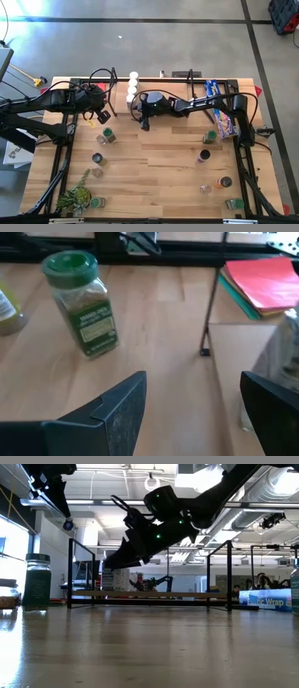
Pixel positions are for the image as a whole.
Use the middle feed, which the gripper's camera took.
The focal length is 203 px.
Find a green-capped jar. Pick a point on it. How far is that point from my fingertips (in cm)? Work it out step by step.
Where the fingertips would meet: at (195, 379), depth ≈ 10.9 cm
Green-capped jar: at (82, 303), depth ≈ 18.1 cm
Forward = object depth − fingertip depth = 18.1 − 10.9 = 7.2 cm
Right of the fingertips ≈ -9.4 cm
Down from the fingertips ≈ -5.6 cm
Distance = √(forward² + right² + down²) = √(7.2² + (-9.4)² + (-5.6)²) = 13.1 cm
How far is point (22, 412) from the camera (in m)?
0.192
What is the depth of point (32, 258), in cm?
36.5
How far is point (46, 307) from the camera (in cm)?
29.2
